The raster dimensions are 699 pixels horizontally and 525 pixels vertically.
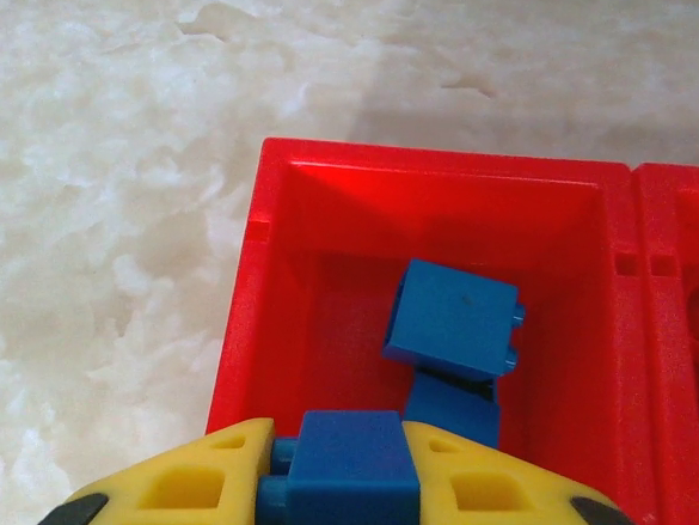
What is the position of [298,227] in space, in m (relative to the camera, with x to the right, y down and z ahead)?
(-0.019, -0.013, 0.175)

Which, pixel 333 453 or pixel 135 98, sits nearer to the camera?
pixel 333 453

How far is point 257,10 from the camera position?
0.929ft

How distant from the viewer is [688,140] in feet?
0.795

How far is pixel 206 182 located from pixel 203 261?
0.145 ft

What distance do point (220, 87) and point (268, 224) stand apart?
15.3cm

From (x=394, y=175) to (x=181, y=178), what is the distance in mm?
139

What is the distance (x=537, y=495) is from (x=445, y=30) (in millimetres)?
266

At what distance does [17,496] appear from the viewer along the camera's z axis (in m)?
0.197

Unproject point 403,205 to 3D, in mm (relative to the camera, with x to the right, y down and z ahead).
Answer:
(19, -20, 169)

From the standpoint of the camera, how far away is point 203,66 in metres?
0.271

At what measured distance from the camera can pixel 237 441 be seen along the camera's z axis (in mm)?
80

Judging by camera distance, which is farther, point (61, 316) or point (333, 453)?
point (61, 316)

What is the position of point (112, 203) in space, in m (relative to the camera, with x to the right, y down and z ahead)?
(-0.125, -0.031, 0.243)

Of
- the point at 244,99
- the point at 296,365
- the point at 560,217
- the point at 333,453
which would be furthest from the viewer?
the point at 244,99

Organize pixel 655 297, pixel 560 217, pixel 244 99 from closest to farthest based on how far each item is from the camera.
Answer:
pixel 655 297 → pixel 560 217 → pixel 244 99

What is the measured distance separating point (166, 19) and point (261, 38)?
6.3 cm

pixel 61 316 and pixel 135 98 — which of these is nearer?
pixel 61 316

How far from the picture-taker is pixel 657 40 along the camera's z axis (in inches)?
10.37

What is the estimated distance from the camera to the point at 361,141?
25.0 cm

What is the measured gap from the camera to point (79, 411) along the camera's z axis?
208mm

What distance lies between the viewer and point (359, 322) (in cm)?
21.4

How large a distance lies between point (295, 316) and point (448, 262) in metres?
0.072
